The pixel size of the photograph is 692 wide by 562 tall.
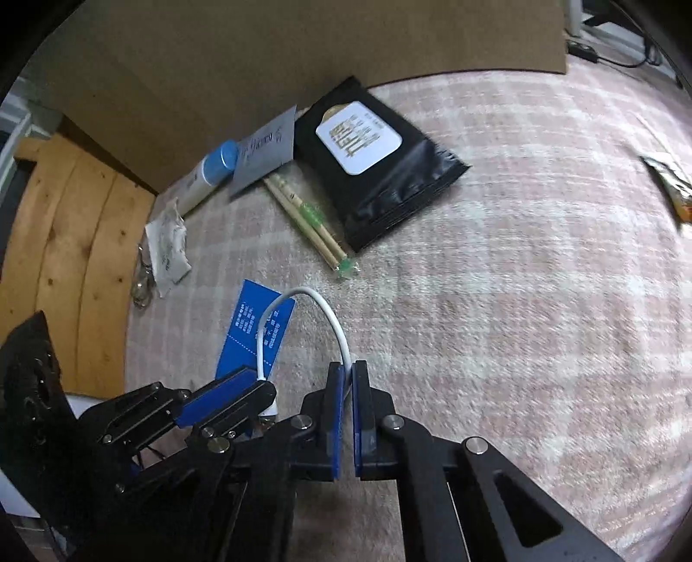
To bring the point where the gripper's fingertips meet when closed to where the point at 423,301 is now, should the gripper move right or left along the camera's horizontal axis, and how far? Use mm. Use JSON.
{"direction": "right", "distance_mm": 36}

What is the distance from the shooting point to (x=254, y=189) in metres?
0.201

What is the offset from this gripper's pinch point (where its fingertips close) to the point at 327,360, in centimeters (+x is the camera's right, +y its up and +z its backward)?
(-1.1, 0.1, -1.2)

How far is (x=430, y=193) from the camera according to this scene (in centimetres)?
12.7

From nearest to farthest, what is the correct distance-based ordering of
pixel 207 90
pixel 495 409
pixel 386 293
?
pixel 495 409 → pixel 386 293 → pixel 207 90

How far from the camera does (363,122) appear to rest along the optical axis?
0.147m

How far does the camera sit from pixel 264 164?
18.9 centimetres

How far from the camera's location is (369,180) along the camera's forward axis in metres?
0.139

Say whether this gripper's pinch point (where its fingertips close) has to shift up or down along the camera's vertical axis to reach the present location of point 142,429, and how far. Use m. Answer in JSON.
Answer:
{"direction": "down", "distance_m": 0.028}

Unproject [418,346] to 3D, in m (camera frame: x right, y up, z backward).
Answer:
(0.034, -0.024, -0.121)

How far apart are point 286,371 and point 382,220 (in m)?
0.102

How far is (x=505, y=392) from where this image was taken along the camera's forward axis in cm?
9.8

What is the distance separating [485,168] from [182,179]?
1.209 ft

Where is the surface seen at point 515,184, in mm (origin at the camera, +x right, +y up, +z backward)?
(90, 59, -111)

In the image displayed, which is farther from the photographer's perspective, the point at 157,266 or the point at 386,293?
the point at 157,266

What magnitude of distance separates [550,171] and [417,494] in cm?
15.9

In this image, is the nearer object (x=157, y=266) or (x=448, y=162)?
(x=448, y=162)

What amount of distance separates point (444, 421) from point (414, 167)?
0.129 m

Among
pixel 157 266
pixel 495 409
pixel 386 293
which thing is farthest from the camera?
pixel 157 266

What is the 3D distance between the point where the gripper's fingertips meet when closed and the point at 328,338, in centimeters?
2.2

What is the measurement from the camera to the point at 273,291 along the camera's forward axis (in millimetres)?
167

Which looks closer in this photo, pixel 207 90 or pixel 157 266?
pixel 207 90

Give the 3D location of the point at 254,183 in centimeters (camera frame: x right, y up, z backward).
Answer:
(-7.8, 9.5, -20.3)

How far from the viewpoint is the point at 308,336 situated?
0.150m

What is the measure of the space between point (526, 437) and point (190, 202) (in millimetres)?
326

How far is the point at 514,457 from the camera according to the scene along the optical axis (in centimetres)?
8.7

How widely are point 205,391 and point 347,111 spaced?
0.200 m
